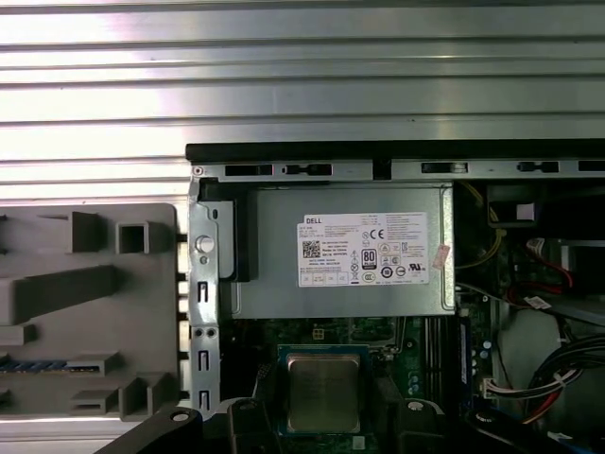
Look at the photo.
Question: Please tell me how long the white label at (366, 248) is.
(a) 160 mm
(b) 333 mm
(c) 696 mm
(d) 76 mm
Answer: d

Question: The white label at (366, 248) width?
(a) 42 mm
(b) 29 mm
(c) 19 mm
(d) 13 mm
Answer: a

